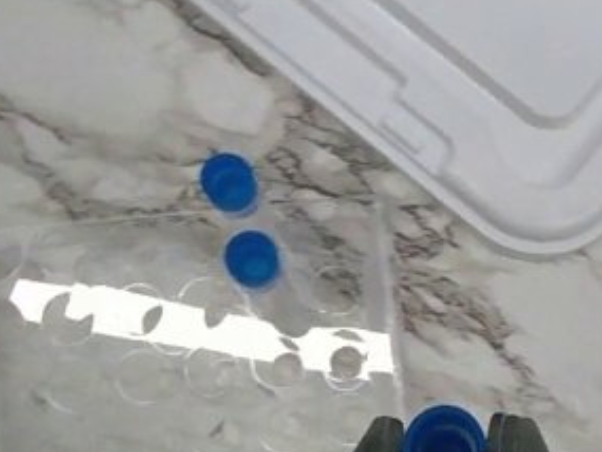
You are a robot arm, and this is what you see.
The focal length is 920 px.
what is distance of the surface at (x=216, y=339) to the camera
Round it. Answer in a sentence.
The surface at (x=216, y=339) sits 12 inches from the camera.
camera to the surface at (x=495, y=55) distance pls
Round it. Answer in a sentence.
As far as I can tell, the surface at (x=495, y=55) is 12 inches from the camera.
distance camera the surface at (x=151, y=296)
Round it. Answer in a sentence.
The estimated depth of the surface at (x=151, y=296) from the camera is 12 inches.
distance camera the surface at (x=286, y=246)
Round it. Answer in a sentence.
From the viewpoint of this photo, the surface at (x=286, y=246) is 12 inches away.
